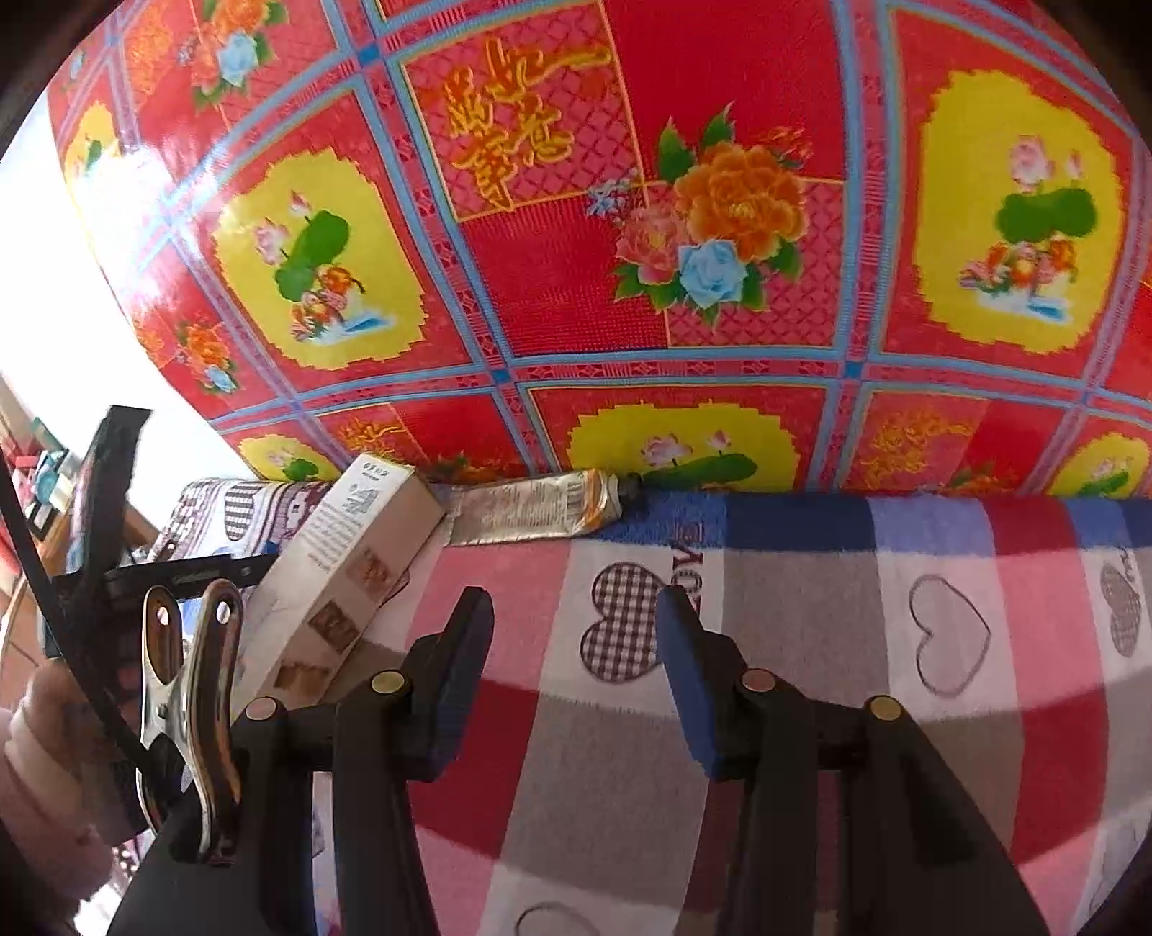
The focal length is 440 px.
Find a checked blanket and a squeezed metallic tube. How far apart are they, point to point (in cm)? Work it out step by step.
Checked blanket: pixel (793, 649), depth ≈ 15.4 cm
Squeezed metallic tube: pixel (541, 508), depth ≈ 22.4 cm
Gap in the image plane ≈ 11.8 cm
Depth gap = 22.4 - 15.4 = 7.0 cm
Total distance = √(gap in the image plane² + depth gap²) = √(11.8² + 7.0²) = 13.7 cm
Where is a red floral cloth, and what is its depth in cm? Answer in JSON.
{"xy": [649, 217], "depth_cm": 11.9}
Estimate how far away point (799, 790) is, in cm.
4.9
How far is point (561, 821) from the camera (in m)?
0.13
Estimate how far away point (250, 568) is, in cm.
21.2
